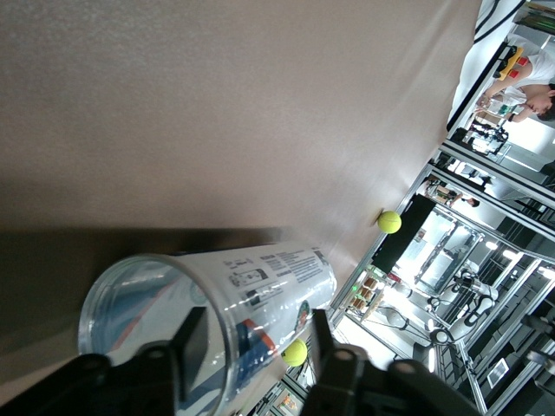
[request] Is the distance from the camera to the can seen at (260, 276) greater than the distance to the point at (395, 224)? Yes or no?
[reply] no
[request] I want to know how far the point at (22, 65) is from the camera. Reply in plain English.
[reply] It's roughly 8.0 centimeters from the lens.
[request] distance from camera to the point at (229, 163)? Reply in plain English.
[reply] The camera is 17.9 centimeters from the point at (229, 163).
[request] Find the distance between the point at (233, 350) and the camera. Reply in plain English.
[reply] I'd say 12.9 centimeters.
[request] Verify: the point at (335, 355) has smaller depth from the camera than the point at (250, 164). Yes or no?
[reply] yes
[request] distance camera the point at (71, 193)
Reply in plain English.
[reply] About 11.1 centimeters from the camera.
